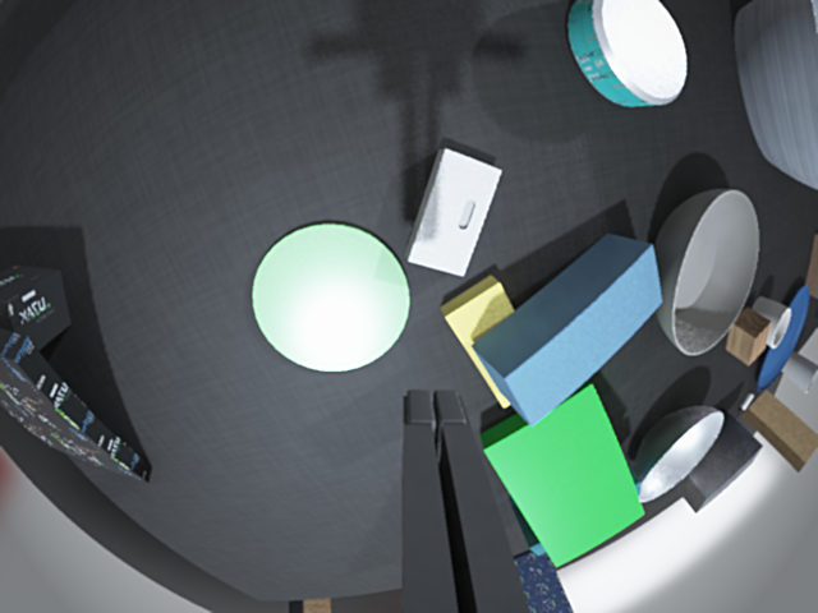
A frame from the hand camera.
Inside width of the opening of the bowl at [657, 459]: 5.7 inches
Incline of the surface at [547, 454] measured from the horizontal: 28 deg
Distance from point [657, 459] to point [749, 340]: 7.2 inches
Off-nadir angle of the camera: 25 deg
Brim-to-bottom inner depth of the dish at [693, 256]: 1.7 inches
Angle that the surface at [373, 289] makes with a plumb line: 90 deg
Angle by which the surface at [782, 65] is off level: 83 deg
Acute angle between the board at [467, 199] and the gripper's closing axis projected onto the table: 74 deg
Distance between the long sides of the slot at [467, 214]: 0.2 inches
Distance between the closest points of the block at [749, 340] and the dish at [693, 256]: 3.8 inches
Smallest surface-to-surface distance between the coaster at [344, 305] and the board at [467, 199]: 0.2 inches
